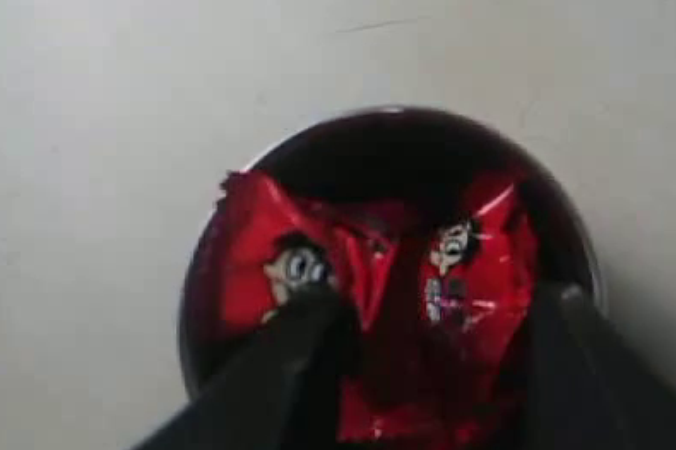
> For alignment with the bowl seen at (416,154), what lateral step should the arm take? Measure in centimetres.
left: 0.4
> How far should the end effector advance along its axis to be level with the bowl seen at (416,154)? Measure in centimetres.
3.9
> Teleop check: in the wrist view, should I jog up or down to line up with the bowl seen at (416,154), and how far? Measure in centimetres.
up: 1.3
